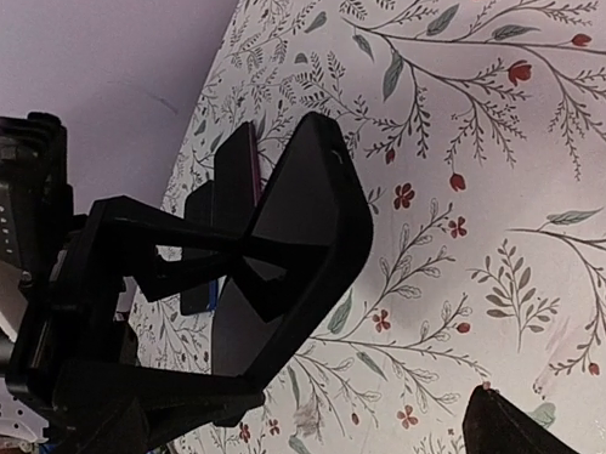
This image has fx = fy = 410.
estimated depth of the point at column 367, row 384 ... 25.1 cm
the point at column 516, row 196 depth ... 19.7 cm
the point at column 573, row 57 / the point at column 568, row 216 distance ... 8.6 cm
the point at column 470, row 386 vs the point at column 26, row 273 closest ... the point at column 26, row 273
farther from lens, the point at column 97, row 94 or the point at column 573, row 57 ... the point at column 97, row 94
